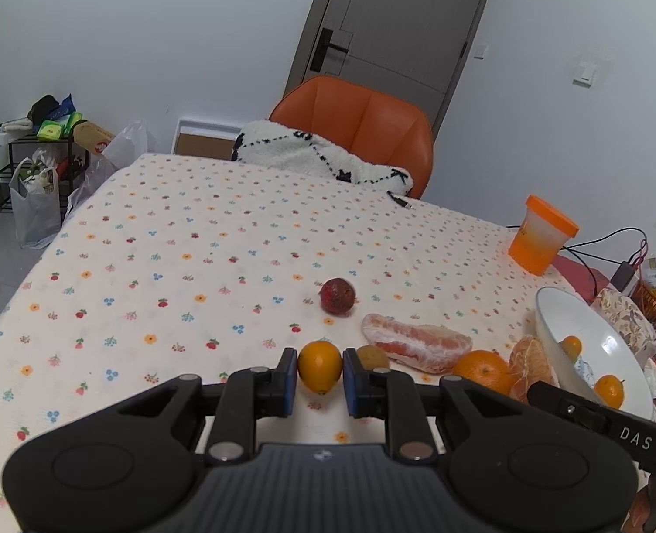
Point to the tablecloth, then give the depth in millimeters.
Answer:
(194, 249), 244 millimeters

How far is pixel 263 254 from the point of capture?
26.7 cm

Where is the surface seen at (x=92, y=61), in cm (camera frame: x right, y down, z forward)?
(-114.1, -102.5, 103.2)

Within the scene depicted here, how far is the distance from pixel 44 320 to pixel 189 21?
5.174 feet

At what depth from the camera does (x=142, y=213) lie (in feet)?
0.86

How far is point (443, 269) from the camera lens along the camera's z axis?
34.6 centimetres

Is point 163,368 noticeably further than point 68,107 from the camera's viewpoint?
No

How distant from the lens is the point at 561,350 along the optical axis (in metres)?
0.21

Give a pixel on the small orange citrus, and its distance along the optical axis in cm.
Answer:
[319, 367], 14.4 cm

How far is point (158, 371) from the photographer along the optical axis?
0.490 feet

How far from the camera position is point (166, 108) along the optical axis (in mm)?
1313

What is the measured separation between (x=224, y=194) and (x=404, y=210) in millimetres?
260

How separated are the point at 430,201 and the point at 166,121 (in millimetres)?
1435

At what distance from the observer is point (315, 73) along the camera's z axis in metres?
1.38

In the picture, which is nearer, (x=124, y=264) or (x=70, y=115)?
(x=124, y=264)

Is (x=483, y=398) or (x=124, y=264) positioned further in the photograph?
(x=124, y=264)

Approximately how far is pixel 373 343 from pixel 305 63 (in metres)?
1.53

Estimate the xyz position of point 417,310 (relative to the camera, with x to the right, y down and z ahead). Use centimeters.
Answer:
(7.5, 3.7, 26.4)

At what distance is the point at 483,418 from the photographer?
67 mm
